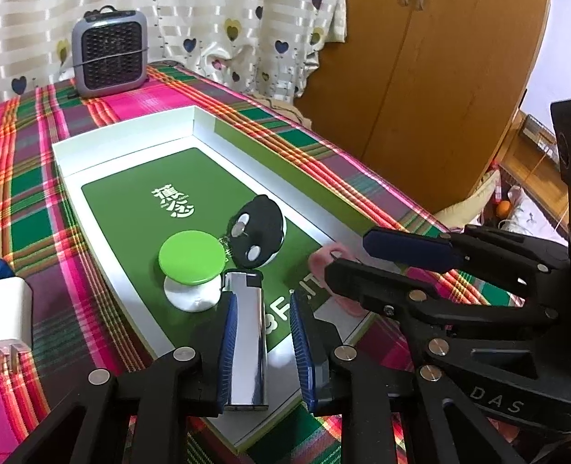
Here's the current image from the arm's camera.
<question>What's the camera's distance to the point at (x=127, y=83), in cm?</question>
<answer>Close to 33.4 cm.</answer>
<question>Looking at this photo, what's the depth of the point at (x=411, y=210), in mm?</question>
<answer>Its depth is about 261 mm.</answer>
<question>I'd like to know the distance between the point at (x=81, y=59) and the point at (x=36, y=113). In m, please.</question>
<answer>Roughly 0.107 m.</answer>
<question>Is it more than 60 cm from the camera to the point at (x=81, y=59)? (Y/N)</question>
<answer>N</answer>
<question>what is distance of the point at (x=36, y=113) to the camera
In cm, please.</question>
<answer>Close to 26.5 cm.</answer>
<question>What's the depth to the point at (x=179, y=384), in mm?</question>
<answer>About 65 mm from the camera.</answer>
